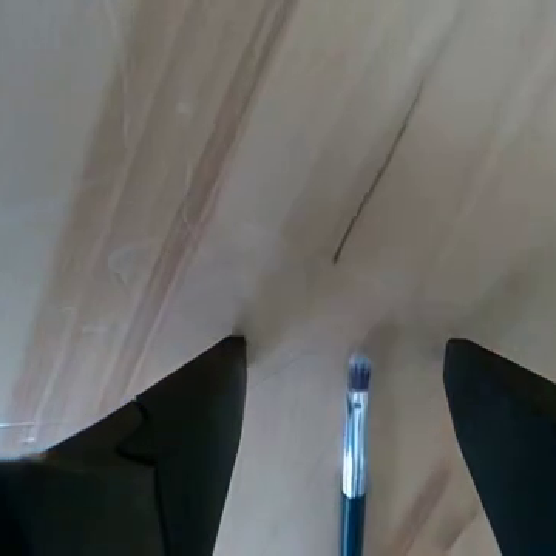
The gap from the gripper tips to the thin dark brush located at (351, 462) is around 1.2 in.
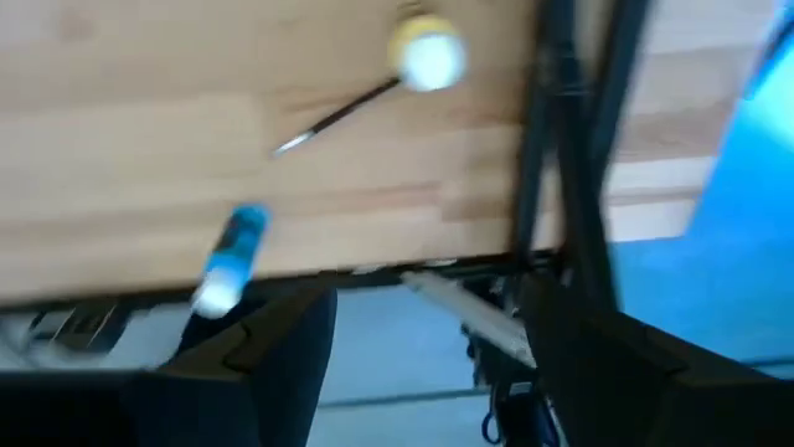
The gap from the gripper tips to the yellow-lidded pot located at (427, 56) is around 5.5 in.
